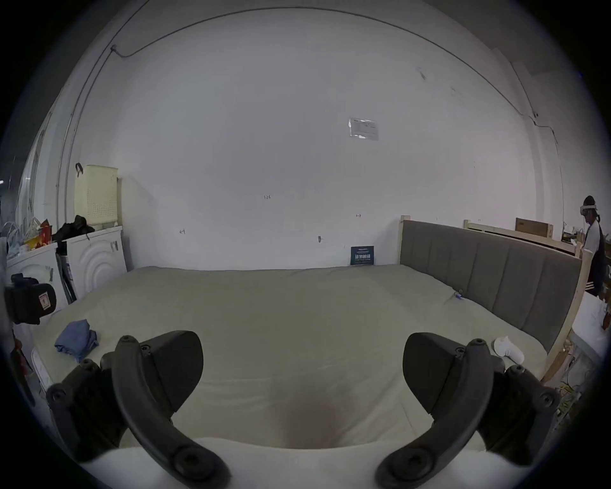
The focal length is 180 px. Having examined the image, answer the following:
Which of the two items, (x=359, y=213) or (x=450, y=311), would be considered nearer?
(x=450, y=311)

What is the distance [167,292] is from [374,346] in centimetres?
94.9

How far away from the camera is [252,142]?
1.057 meters

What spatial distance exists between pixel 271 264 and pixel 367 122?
1.243 m

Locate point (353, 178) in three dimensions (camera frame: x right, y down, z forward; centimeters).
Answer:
(32.7, -45.3, 115.7)

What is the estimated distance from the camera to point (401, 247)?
1.180 meters

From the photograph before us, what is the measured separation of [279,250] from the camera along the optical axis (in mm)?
1202

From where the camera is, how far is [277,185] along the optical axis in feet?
3.695

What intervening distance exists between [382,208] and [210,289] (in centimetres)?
121.3

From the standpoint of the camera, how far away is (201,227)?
1.130 metres

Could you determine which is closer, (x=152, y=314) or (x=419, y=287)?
(x=152, y=314)

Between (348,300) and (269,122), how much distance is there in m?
1.193

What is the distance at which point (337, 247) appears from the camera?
123.4cm

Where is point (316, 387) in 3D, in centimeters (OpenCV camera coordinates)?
(2.3, 31.6, 32.0)

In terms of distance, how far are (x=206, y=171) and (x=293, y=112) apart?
72.6 centimetres

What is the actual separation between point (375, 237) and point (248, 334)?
3.487 feet

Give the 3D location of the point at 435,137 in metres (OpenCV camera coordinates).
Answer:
(1.130, -0.936, 1.127)

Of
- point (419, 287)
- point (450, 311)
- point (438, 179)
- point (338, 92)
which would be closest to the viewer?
point (450, 311)

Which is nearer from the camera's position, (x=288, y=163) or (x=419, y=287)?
(x=419, y=287)

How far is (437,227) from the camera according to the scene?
0.800 metres

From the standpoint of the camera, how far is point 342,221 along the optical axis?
1204mm

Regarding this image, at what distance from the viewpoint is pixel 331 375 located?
0.356 metres

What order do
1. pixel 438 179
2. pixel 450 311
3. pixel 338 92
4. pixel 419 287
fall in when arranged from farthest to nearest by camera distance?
pixel 438 179, pixel 338 92, pixel 419 287, pixel 450 311
